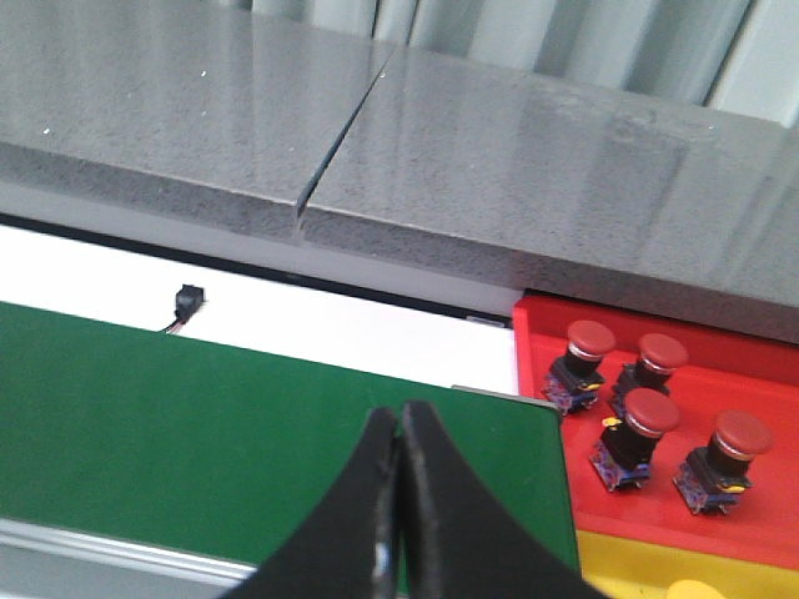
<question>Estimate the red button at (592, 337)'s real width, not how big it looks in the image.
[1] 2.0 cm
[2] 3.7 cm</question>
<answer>2</answer>
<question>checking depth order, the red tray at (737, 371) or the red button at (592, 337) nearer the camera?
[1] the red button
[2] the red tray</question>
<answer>1</answer>
